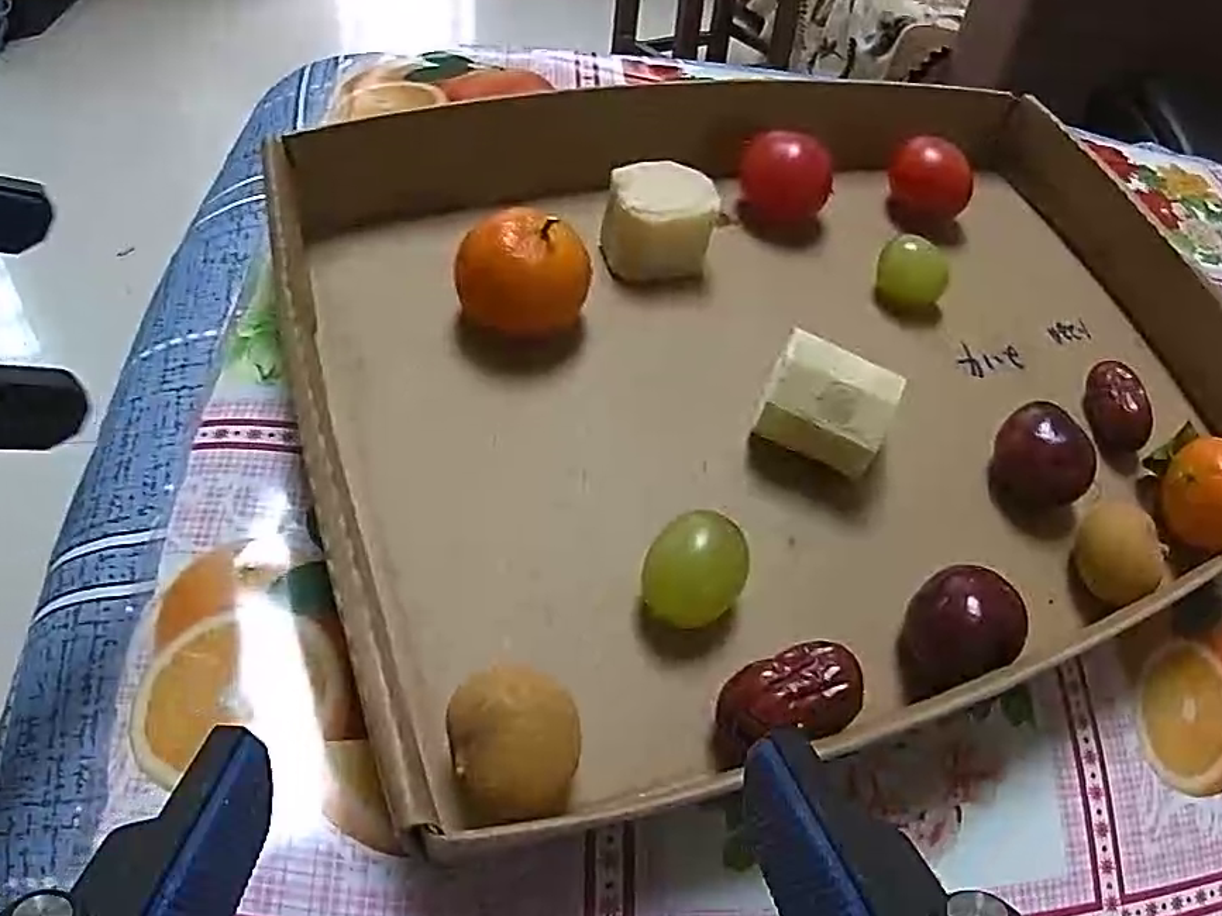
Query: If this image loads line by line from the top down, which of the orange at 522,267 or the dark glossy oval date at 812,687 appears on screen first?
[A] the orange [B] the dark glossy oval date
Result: A
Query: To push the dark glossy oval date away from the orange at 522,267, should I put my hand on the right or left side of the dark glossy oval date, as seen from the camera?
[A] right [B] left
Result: B
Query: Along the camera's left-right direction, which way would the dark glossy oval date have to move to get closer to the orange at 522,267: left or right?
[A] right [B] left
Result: B
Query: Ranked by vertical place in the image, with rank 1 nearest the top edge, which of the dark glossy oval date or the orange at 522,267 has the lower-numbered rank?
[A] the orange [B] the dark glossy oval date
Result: A
